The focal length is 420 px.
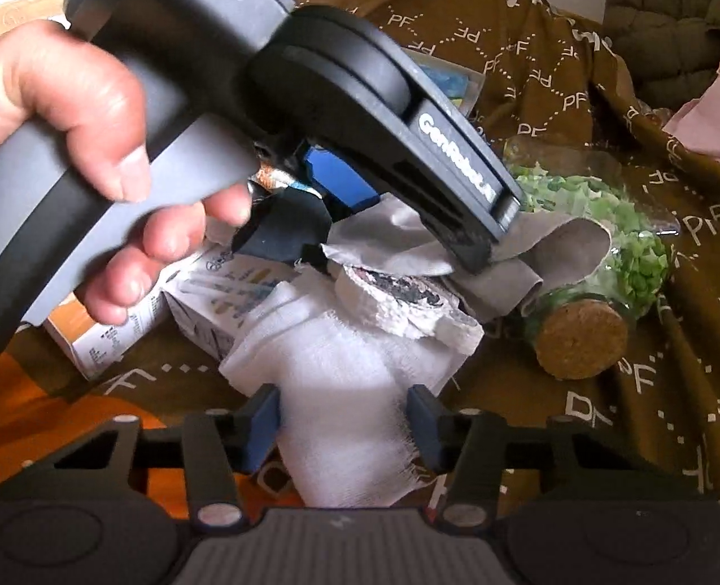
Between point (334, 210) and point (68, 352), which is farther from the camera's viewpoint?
point (334, 210)

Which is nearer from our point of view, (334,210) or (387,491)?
(387,491)

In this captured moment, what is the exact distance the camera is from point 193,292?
192mm

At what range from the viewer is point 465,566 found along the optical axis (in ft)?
0.15

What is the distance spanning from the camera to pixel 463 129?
0.10m

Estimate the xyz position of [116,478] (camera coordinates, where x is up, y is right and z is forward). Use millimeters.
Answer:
(-33, -42, 58)

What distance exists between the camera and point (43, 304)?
9.5 cm

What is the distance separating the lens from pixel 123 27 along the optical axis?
2.98 inches

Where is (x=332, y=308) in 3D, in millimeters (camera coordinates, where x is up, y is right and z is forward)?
(-6, -11, 167)

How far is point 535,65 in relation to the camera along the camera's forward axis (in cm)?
43.0

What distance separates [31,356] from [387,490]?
0.625 feet

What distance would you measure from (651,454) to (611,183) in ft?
0.57

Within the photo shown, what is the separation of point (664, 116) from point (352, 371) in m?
0.60

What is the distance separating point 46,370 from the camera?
17.1 centimetres

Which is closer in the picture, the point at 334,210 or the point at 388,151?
the point at 388,151

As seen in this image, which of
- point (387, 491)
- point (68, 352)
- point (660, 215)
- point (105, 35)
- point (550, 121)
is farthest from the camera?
point (550, 121)

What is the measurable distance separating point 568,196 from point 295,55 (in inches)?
7.71

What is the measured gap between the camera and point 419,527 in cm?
5.4

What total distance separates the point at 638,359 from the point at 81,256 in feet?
0.84

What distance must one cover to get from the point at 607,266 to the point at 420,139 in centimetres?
13.7

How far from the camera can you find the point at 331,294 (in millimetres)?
171

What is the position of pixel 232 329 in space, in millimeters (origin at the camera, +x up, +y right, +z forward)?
(-16, -56, 178)

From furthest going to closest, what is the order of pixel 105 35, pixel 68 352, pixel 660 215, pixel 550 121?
1. pixel 550 121
2. pixel 660 215
3. pixel 68 352
4. pixel 105 35
